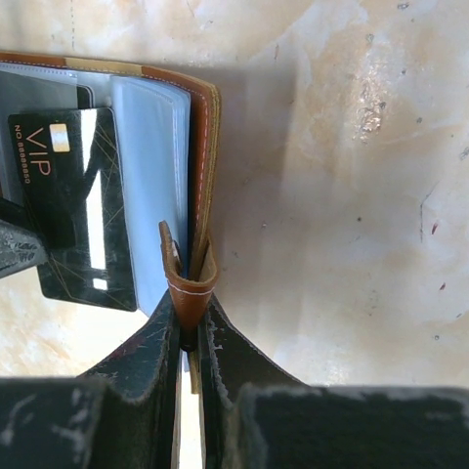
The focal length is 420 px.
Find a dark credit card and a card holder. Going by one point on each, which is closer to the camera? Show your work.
Dark credit card: pixel (66, 153), depth ≈ 17.2 cm
Card holder: pixel (190, 298), depth ≈ 11.7 cm
Compare the depths: 11.7 < 17.2
Answer: card holder
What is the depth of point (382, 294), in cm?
13.9
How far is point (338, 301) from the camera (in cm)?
14.7
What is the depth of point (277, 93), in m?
0.134
